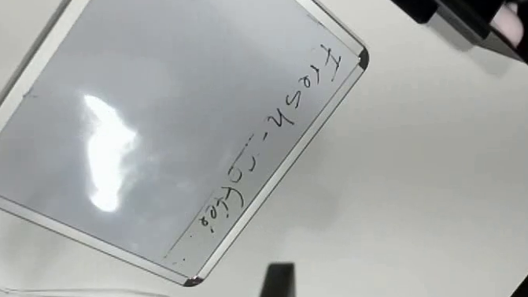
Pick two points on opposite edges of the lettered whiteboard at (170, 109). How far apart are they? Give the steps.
Physical span ≈ 28.2 cm
Endpoints: (49, 27), (278, 183)
Span in the image = √((278 − 49)² + (183 − 27)²) = 277 px
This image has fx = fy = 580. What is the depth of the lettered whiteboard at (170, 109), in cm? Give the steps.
Distance from the camera = focal length × physical span / span in the image = 580 × 28.2 / 277 = 59.0 cm
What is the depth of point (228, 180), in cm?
66.1
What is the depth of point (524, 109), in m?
0.790
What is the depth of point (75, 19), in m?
0.522
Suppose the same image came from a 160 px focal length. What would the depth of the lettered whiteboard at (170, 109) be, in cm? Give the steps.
Distance from the camera = focal length × physical span / span in the image = 160 × 28.2 / 277 = 16.3 cm
